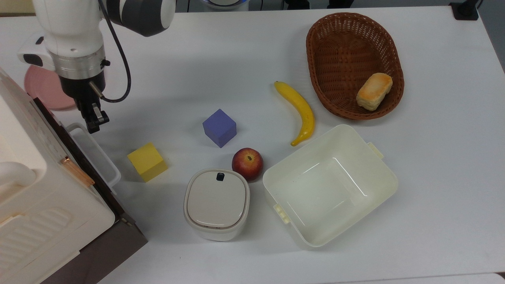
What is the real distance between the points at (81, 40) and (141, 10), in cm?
10.1
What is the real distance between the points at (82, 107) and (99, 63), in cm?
11.6
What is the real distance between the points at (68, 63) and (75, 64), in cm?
0.9
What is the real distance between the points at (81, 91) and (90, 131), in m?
0.145
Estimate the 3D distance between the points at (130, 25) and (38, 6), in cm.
12.9
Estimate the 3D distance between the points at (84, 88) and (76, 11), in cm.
15.4
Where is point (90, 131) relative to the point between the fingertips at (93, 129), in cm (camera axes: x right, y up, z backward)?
-0.1, -0.5, 1.3
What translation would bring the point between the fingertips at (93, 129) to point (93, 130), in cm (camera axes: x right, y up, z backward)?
0.8, -0.3, 1.9
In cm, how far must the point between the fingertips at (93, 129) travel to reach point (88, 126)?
2.7
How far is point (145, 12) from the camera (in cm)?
54.1
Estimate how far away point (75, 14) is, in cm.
49.1
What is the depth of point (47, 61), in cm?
55.7
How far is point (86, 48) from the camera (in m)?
0.543
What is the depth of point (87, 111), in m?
0.661
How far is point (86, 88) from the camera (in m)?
0.609
